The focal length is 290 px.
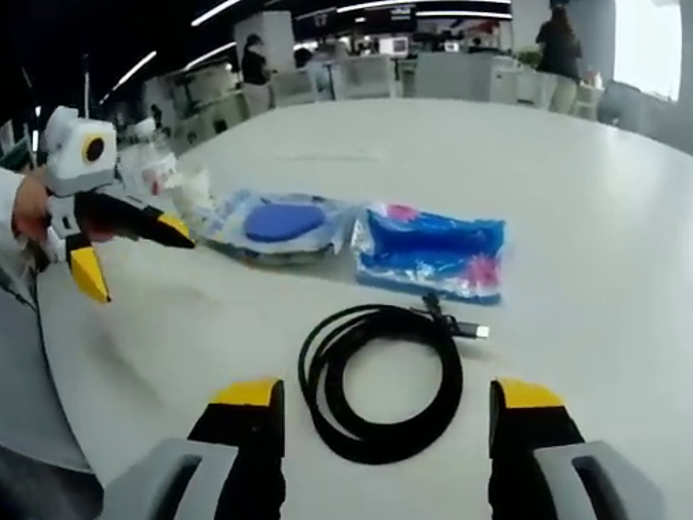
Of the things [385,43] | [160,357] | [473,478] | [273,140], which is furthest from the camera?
[385,43]

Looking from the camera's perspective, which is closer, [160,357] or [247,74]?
[160,357]

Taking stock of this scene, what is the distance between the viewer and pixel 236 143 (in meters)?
0.773

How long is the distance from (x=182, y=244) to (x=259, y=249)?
81 mm

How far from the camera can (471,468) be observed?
0.123 m

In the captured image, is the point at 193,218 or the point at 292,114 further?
the point at 292,114

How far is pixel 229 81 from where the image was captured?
4.263 metres

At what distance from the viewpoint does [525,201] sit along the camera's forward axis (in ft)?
1.017

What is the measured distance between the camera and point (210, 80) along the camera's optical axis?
13.443ft

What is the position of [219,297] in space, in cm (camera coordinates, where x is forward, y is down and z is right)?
(27.2, 3.8, -12.8)

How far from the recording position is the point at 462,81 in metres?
1.246

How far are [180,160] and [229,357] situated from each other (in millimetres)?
829

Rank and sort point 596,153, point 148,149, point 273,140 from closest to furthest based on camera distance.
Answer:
point 148,149
point 596,153
point 273,140

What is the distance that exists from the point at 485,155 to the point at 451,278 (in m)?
0.321

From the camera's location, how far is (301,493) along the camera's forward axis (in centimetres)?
13.0

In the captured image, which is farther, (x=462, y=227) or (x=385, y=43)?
(x=385, y=43)

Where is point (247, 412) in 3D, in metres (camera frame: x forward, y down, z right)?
(0.081, 0.049, -0.033)

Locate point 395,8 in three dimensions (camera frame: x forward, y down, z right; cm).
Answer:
(232.9, -284.1, 44.5)

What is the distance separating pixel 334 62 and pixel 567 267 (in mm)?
3393

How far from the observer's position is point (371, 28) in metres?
2.573

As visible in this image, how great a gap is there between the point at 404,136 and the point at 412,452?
1.841ft

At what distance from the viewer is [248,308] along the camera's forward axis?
0.835ft

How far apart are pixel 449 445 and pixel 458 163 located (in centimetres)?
40.1
